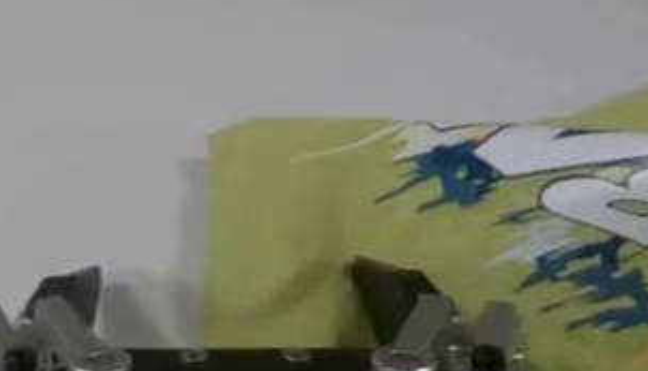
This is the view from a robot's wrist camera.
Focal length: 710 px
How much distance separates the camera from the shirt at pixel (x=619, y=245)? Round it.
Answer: Roughly 26 centimetres.
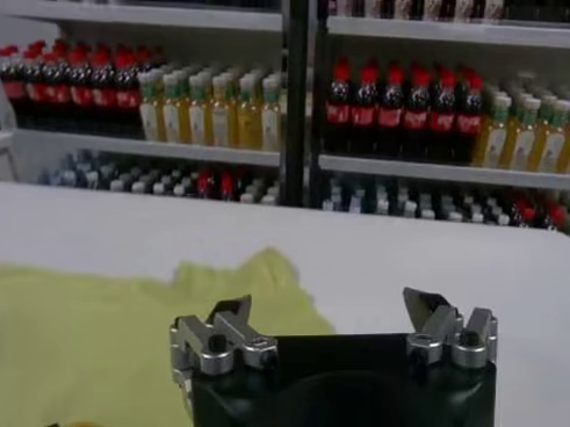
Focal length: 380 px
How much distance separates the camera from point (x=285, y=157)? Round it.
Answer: Roughly 104 centimetres.
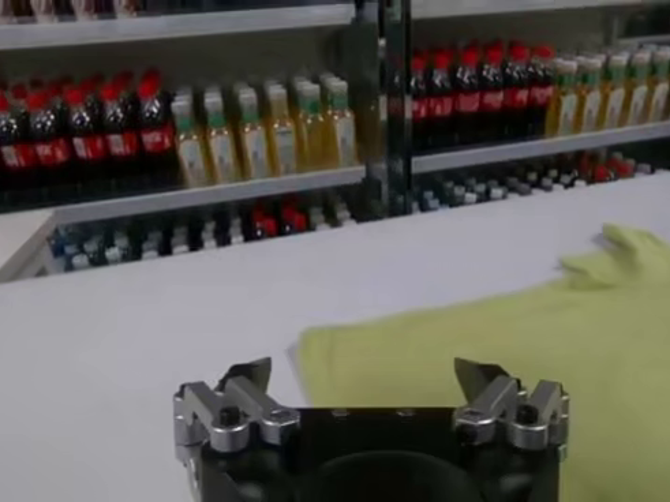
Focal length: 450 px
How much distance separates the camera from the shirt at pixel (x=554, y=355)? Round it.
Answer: Roughly 37 centimetres.
